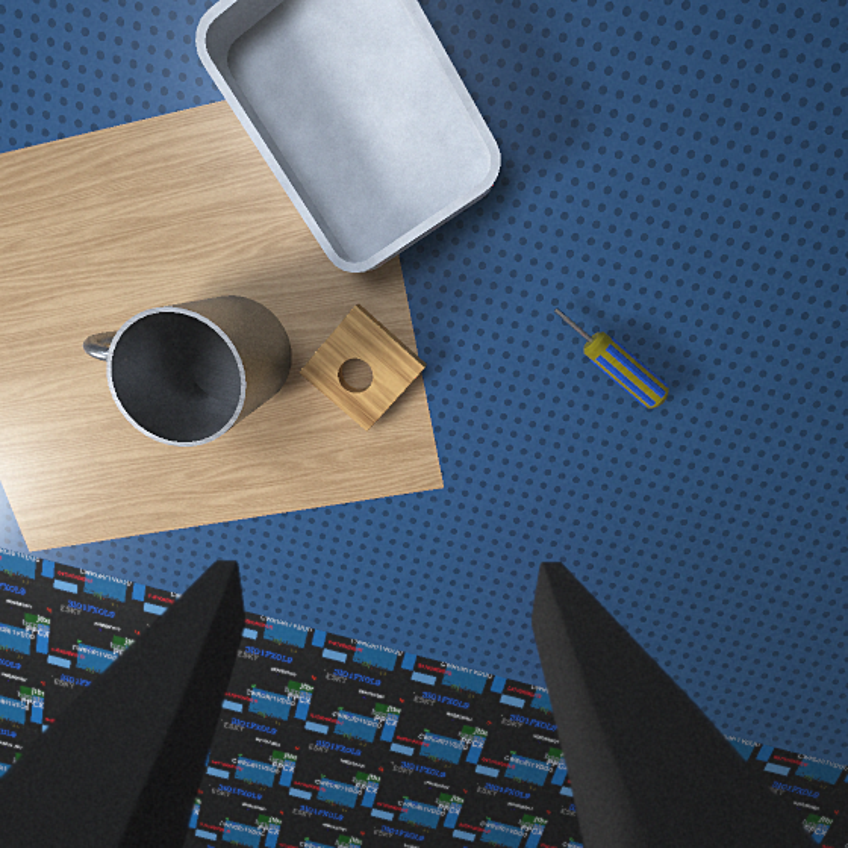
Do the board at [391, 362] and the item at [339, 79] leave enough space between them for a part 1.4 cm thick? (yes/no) yes
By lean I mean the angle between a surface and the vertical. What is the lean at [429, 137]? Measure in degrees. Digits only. 90
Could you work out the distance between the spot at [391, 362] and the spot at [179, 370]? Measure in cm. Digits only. 16.6
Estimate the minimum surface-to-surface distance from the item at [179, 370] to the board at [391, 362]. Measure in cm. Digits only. 1.0
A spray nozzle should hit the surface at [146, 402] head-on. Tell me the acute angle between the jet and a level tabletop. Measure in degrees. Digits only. 0
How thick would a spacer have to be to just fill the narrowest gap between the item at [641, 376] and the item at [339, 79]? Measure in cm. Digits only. 9.5
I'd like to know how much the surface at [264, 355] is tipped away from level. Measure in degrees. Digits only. 90
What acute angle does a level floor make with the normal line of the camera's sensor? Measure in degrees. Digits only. 74
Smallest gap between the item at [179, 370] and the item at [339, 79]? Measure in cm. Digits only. 6.8
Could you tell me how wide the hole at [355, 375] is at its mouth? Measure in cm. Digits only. 2.7
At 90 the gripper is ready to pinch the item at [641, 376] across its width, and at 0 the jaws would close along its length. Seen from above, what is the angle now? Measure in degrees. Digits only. 37
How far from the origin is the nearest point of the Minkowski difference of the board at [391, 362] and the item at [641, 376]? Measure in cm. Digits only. 10.3
